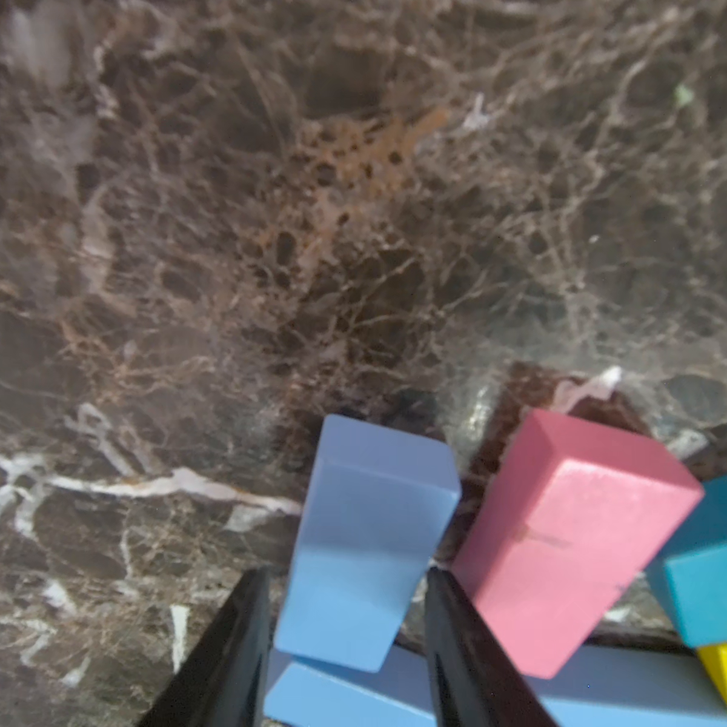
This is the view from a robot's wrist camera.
Q1. Closer to the jaws, the light blue block near x=616, y=687 or is it the pink block near x=592, y=495?
A1. pink block

